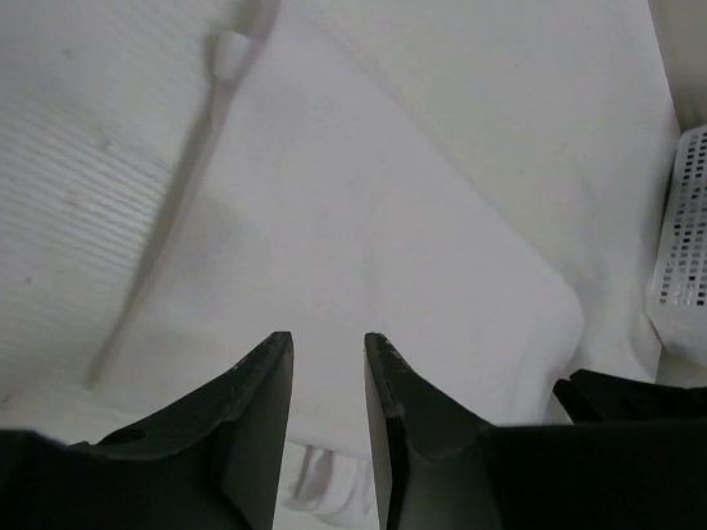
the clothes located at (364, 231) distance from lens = 9.4 inches
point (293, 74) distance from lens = 7.9 inches
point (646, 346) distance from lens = 26.8 inches
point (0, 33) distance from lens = 5.1 inches
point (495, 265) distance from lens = 13.3 inches
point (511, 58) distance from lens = 13.2 inches
